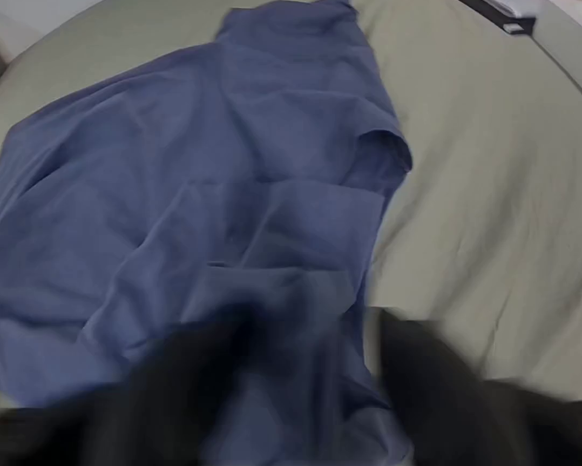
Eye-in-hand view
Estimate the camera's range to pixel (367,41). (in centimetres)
~27.4 centimetres

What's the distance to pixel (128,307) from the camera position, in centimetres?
~20.9 centimetres

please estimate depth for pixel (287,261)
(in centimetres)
~20.2 centimetres

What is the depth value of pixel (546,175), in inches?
~7.2 inches

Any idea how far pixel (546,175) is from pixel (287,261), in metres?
~0.211 metres

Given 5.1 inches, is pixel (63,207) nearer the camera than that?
No

